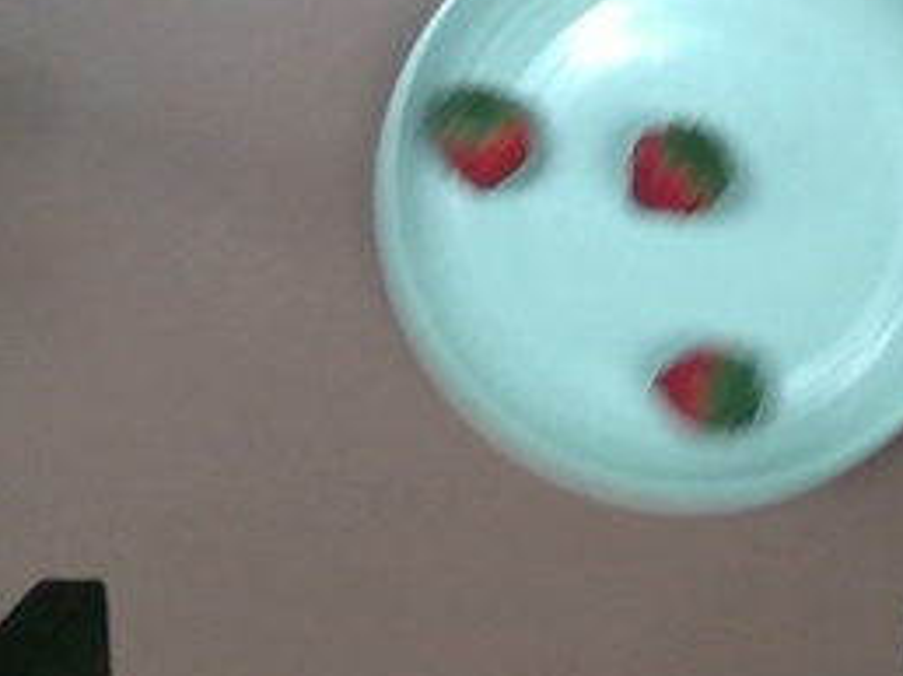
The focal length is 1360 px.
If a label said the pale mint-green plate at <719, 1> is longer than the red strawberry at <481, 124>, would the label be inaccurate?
no
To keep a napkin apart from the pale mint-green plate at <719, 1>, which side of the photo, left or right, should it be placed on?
left
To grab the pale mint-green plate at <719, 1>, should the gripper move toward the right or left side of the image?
right
